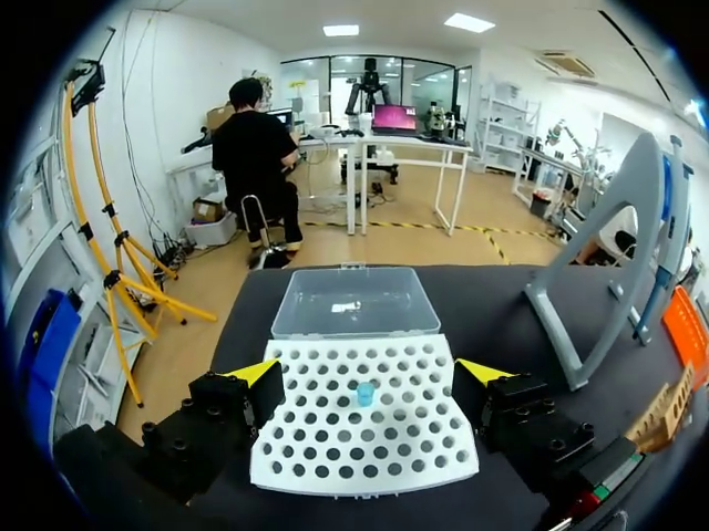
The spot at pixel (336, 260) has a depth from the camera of 1.57 m.
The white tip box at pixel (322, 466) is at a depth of 0.10 m.
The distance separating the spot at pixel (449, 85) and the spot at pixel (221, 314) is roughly 6.04 m.
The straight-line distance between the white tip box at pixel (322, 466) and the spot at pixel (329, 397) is 0.04 m.
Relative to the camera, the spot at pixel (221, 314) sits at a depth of 1.19 m.
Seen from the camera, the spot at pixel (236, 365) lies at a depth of 0.20 m.
